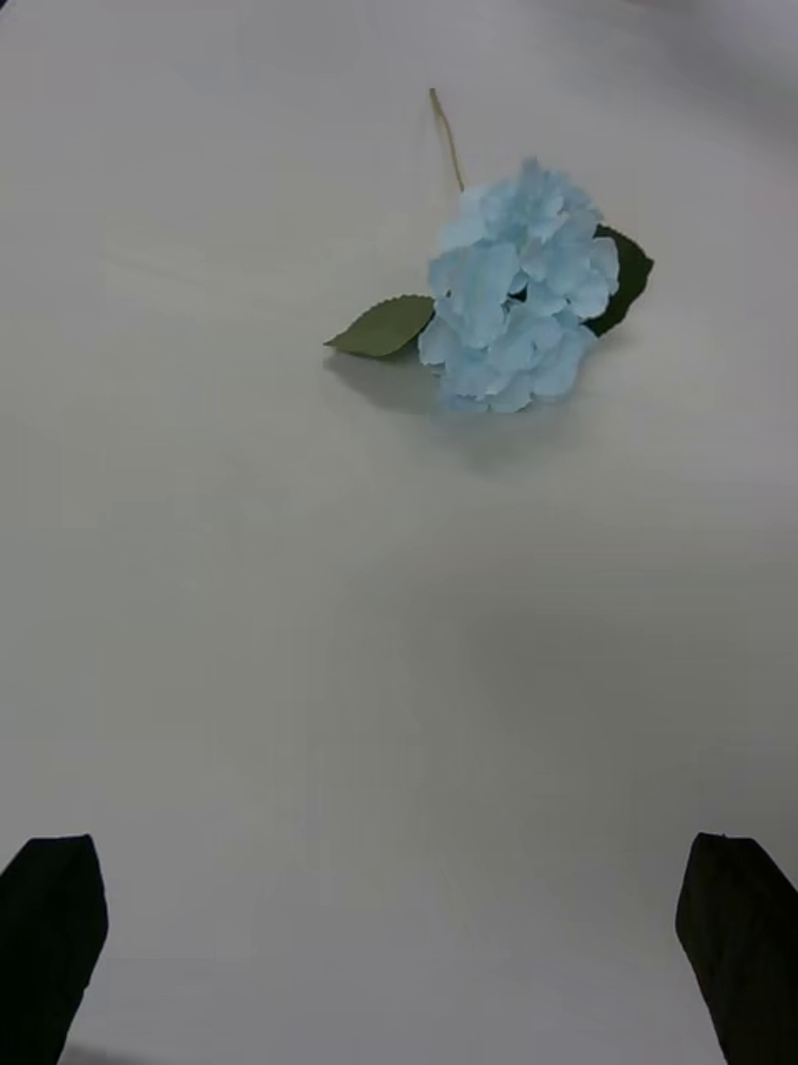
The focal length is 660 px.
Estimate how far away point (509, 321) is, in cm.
39.2
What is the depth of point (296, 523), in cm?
41.8
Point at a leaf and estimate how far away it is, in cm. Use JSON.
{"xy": [389, 326], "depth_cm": 46.0}
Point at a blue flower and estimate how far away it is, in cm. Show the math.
Location: (514, 293)
Edges: (467, 408), (564, 178)
Size in pixels = √((564 - 467)² + (408 - 178)²) = 250 px
Actual size ≈ 15.2 cm
Depth = focal length · actual size / size in pixels = 660 · 15.2 / 250 = 40.1 cm
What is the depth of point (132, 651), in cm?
38.2
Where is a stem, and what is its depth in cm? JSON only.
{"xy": [433, 94], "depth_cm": 54.9}
